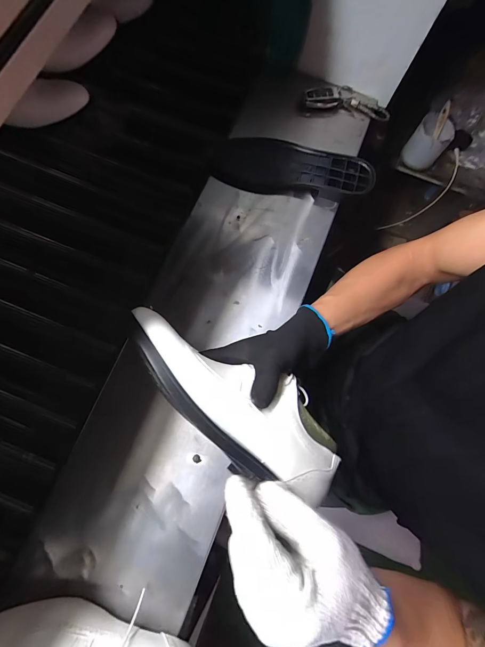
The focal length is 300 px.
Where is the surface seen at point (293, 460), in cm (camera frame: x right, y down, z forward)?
(5.5, 14.8, 32.8)

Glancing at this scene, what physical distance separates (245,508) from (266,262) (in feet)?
1.255

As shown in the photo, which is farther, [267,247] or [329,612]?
[267,247]

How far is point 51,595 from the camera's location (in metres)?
0.387

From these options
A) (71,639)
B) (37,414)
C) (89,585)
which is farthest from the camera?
(37,414)

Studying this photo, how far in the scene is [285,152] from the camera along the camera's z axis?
538mm

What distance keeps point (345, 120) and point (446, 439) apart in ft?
1.927

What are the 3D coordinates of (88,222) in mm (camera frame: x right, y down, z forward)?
(-279, -182, 549)

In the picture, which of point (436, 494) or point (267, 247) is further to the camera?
point (267, 247)

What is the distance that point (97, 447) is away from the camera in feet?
1.434

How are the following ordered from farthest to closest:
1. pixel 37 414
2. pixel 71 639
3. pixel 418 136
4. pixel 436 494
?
pixel 418 136 → pixel 37 414 → pixel 71 639 → pixel 436 494

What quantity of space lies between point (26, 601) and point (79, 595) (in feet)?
0.196

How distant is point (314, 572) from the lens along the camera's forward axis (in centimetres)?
20.6

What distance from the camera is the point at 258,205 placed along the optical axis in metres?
0.532

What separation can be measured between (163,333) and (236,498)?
6.69 inches

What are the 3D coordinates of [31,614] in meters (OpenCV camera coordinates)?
(-0.253, 0.349, 0.364)

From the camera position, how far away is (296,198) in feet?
1.820

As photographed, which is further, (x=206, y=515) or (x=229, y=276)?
(x=229, y=276)

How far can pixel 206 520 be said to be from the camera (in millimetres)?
422

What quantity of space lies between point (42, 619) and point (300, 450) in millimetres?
368

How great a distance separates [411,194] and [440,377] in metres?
1.119

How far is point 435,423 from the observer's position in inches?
11.94

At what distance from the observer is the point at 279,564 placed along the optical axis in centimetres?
19.7
